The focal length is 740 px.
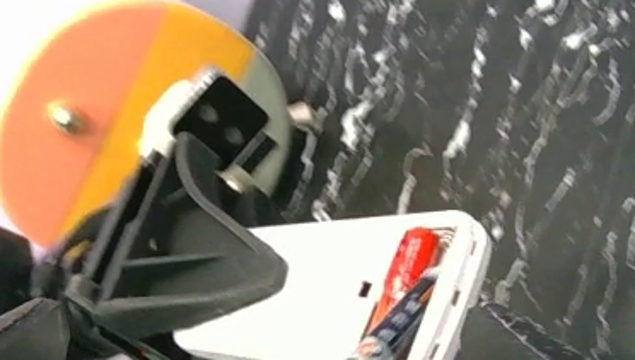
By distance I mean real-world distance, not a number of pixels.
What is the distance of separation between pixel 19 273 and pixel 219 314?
134 mm

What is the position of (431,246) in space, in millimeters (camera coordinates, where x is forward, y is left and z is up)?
(214, -32, -19)

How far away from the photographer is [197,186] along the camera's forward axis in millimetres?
305

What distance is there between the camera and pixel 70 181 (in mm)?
573

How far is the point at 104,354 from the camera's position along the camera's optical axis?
359 millimetres

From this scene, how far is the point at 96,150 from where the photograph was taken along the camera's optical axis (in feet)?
1.868

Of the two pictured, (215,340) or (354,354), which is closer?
(354,354)

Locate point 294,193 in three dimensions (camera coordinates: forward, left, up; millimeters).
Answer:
(662, 21, -13)

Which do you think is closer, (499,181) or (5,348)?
(5,348)

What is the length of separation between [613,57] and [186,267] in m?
0.302

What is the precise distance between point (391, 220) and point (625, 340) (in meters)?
0.215

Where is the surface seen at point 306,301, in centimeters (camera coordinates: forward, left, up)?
(23.3, 0.4, -3.9)

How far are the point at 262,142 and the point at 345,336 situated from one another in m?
0.194

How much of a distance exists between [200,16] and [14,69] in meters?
0.142

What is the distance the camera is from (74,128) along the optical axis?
55.4 cm

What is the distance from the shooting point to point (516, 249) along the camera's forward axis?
1.494 feet

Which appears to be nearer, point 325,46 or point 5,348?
point 5,348

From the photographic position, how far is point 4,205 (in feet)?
1.840

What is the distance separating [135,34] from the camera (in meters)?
0.553

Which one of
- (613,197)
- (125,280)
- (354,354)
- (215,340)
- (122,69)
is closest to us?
(354,354)

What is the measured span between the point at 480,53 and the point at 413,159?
0.292 feet

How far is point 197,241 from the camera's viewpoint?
29.2 centimetres

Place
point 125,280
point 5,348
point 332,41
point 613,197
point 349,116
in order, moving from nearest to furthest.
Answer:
point 5,348 < point 125,280 < point 613,197 < point 349,116 < point 332,41
